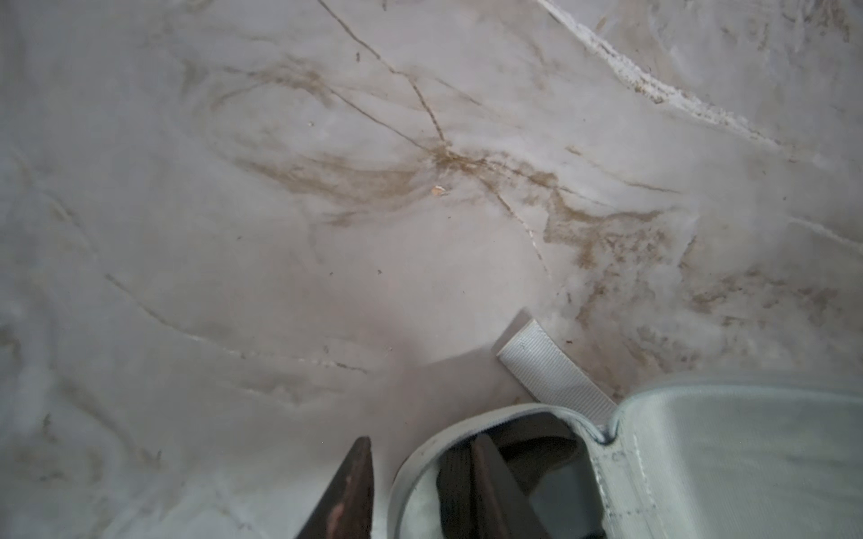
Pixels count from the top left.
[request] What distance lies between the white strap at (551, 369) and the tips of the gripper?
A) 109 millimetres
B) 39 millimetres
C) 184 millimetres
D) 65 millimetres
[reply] D)
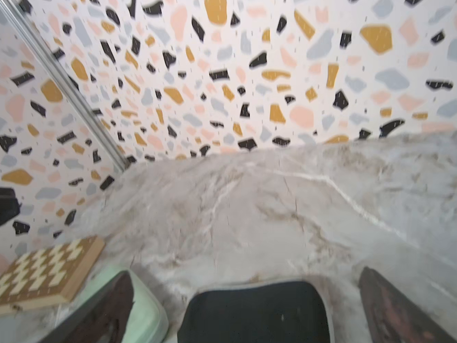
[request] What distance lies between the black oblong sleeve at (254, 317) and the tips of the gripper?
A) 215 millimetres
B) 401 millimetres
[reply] A)
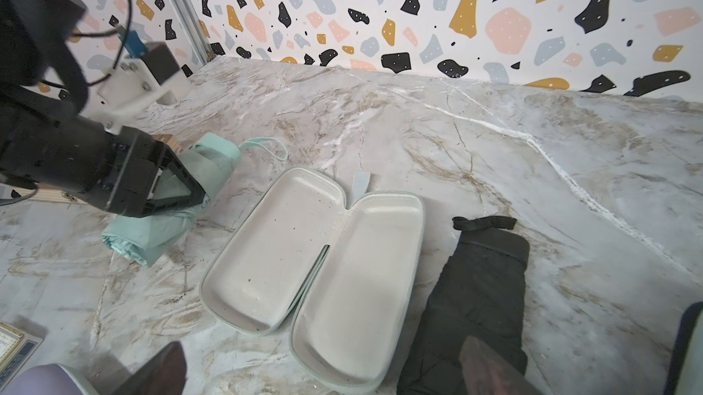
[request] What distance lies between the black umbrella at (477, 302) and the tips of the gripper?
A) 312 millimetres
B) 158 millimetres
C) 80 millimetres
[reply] B)
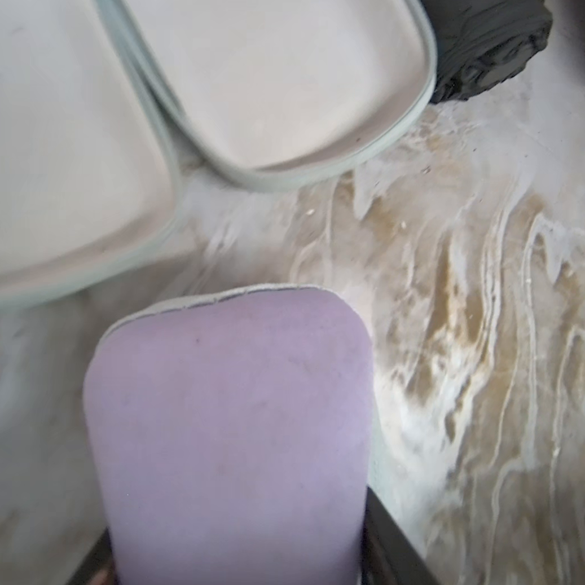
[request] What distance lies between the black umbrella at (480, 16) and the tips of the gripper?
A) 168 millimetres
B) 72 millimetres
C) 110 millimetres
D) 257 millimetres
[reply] A)
